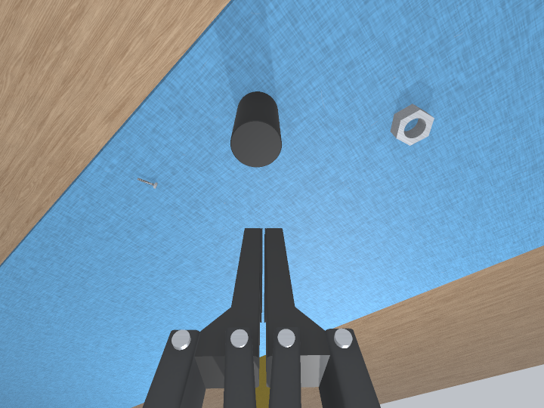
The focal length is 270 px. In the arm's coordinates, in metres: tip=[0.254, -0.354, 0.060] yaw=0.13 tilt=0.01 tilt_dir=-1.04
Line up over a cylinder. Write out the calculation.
Cylinder: at (256, 131)
Where the gripper would land: (263, 132)
Error right in the picture ~ -0.005 m
Error up in the picture ~ 0.001 m
Picture right, in the arm's axes = (cos(yaw), sin(yaw)) = (cos(0.13), sin(0.13)) = (0.992, 0.130)
Picture up, in the arm's axes = (-sin(yaw), cos(yaw)) = (-0.130, 0.992)
Move = error right * picture right + error up * picture up = -0.005 * (0.992, 0.130) + 0.001 * (-0.130, 0.992) = (-0.005, 0.000) m
New position = tip + move = (0.254, -0.354) + (-0.005, 0.000) = (0.249, -0.354) m
Distance to move = sqrt((-0.005)**2 + 0.000**2) = 0.005 m
Lined up to begin with (within 0.02 m)? 0.005 < 0.02, so yes
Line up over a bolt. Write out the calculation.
Bolt: at (147, 182)
Where the gripper would land: (263, 132)
Error right in the picture ~ -0.133 m
Error up in the picture ~ -0.094 m
Picture right, in the arm's axes = (cos(yaw), sin(yaw)) = (cos(0.13), sin(0.13)) = (0.992, 0.130)
Picture up, in the arm's axes = (-sin(yaw), cos(yaw)) = (-0.130, 0.992)
Move = error right * picture right + error up * picture up = -0.133 * (0.992, 0.130) + (-0.094) * (-0.130, 0.992) = (-0.120, -0.111) m
New position = tip + move = (0.254, -0.354) + (-0.120, -0.111) = (0.134, -0.465) m
Distance to move = sqrt((-0.120)**2 + (-0.111)**2) = 0.163 m
Lined up to begin with (within 0.02 m)? 0.163 >= 0.02, so no
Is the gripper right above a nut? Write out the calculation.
Nut: at (415, 131)
Where the gripper would land: (263, 132)
Error right in the picture ~ 0.156 m
Error up in the picture ~ -0.025 m
Picture right, in the arm's axes = (cos(yaw), sin(yaw)) = (cos(0.13), sin(0.13)) = (0.992, 0.130)
Picture up, in the arm's axes = (-sin(yaw), cos(yaw)) = (-0.130, 0.992)
Move = error right * picture right + error up * picture up = 0.156 * (0.992, 0.130) + (-0.025) * (-0.130, 0.992) = (0.158, -0.005) m
New position = tip + move = (0.254, -0.354) + (0.158, -0.005) = (0.412, -0.359) m
Distance to move = sqrt(0.158**2 + (-0.005)**2) = 0.158 m
Lined up (within 0.02 m)? 0.158 >= 0.02, so no
